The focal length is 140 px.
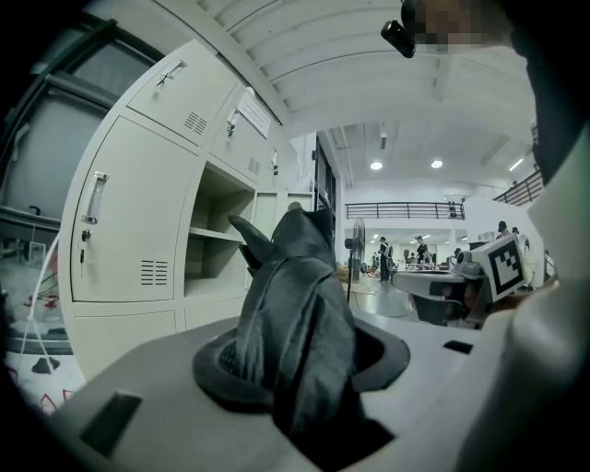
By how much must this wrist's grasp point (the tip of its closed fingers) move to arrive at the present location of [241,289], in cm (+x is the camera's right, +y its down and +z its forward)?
(-22.8, 16.0, 41.6)

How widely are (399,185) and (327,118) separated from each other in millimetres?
5525

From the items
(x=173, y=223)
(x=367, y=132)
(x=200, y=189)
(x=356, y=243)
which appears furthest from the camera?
(x=367, y=132)

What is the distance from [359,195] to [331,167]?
1.805 metres

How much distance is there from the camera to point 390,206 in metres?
5.204

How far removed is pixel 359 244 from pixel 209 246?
1933 millimetres

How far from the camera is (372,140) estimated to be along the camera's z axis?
151.53 inches

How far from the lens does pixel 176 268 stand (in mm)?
300

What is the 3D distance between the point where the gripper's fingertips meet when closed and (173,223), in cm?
38.7

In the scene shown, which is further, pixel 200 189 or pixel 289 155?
pixel 289 155

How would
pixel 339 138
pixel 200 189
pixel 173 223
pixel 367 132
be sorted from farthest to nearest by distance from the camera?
pixel 339 138
pixel 367 132
pixel 200 189
pixel 173 223

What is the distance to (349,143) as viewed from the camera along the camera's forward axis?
423.2 centimetres

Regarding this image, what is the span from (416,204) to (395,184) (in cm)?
119.1

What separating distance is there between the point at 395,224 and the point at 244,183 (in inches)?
248.63

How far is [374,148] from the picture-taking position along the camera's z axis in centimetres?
416.1

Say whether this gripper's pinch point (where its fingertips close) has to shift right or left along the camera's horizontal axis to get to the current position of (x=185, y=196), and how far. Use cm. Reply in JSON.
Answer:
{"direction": "left", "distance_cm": 31.5}

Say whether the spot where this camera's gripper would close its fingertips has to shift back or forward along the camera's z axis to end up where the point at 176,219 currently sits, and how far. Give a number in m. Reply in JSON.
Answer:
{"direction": "forward", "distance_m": 0.191}

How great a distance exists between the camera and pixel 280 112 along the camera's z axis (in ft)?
4.507

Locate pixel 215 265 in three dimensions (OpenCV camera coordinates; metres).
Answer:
(-0.421, 0.149, 0.658)

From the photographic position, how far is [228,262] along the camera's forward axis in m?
0.612

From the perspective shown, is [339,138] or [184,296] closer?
[184,296]

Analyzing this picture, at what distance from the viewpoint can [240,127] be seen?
1.530ft

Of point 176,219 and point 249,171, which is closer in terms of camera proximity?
point 176,219

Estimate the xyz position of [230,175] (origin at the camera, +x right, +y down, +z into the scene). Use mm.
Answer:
(-240, -228, 460)

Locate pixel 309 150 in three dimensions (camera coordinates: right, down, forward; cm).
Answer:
(24.6, -164.8, 238.8)

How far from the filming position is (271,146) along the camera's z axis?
2.170 ft

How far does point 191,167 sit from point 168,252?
247 mm
